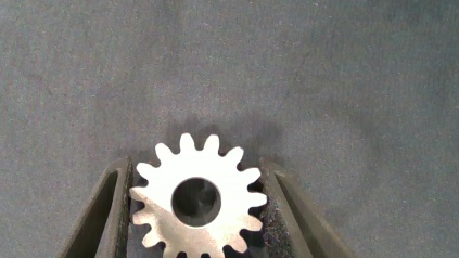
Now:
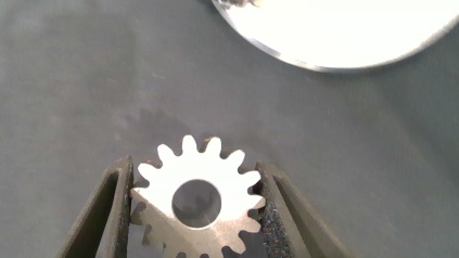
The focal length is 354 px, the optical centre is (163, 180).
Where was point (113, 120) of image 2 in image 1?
[246, 66]
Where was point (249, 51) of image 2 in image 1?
out of view
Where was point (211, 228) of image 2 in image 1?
moved
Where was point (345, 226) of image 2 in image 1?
out of view
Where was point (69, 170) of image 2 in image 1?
[177, 128]
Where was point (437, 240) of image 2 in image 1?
out of view
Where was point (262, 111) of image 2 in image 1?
[456, 76]
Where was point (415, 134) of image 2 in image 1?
out of view
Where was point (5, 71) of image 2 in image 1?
out of view
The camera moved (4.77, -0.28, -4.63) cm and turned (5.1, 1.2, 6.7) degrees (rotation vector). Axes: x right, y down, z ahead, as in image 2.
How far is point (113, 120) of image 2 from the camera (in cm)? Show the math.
Match in image 1: (246, 66)
Lens distortion: small
With the camera's turn undone = (246, 66) rotated by (-5.1, -1.2, -6.7) degrees = (225, 92)
Parallax in x = 225 - 113 = 112 px
Pixels from centre = 225 - 163 = 62 px
Depth = (focal length * move right - pixels from centre * move ahead) / parallax = (354 * 4.77 - 62 * (-4.63)) / 112 = (1688.58 - (-287.06)) / 112 = 1975.64 / 112 = 17.6 cm
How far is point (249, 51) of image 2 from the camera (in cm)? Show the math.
Match in image 1: out of view, so can't triangulate
Depth by eye: about 17.5 cm
